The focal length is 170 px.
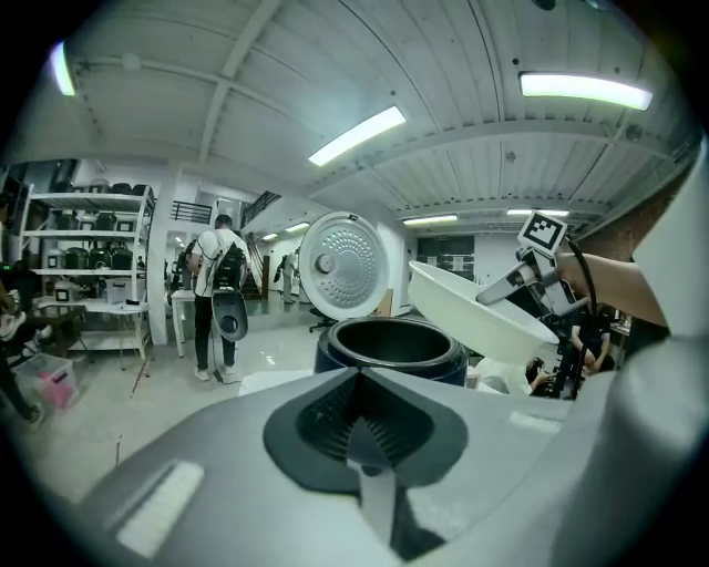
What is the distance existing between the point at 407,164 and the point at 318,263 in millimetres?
2703

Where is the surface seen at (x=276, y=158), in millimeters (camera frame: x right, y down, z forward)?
(-1270, -1990, 2123)

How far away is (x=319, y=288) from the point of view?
0.369 metres

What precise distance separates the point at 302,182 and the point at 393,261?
9.140 ft

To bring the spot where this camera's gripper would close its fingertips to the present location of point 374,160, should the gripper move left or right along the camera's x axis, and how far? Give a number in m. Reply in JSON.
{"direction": "right", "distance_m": 0.245}

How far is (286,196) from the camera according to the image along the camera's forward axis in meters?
2.928

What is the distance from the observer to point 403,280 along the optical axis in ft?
15.583

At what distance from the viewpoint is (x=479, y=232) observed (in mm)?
3822

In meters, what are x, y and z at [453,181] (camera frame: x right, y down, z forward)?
(1.667, -1.800, 2.391)

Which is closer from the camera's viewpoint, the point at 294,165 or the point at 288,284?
the point at 294,165

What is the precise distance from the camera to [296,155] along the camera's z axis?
2086 mm

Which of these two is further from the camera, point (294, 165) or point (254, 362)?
point (294, 165)

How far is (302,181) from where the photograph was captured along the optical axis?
9.331ft

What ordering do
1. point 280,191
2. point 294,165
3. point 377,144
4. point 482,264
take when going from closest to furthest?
point 377,144 < point 294,165 < point 280,191 < point 482,264

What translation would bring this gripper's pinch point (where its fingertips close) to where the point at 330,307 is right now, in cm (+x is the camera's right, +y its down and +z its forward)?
(-6.9, -0.2, 27.1)

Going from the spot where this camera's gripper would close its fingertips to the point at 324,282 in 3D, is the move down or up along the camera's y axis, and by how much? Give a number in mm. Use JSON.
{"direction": "up", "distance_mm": 58}

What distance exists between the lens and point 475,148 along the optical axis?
1.541m

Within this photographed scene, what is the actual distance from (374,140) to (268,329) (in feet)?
11.252

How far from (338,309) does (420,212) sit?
3945mm

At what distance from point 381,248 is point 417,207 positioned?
150.97 inches

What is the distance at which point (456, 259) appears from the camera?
463.0cm

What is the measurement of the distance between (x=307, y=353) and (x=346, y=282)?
2.057 metres

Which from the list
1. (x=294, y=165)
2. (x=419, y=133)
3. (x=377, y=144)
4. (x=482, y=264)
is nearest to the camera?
(x=419, y=133)

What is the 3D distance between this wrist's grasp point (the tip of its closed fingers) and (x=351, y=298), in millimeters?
316

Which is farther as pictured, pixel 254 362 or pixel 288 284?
pixel 288 284

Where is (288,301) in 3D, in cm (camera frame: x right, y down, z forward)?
(-183.3, 45.3, 428.9)

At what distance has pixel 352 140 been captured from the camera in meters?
1.367
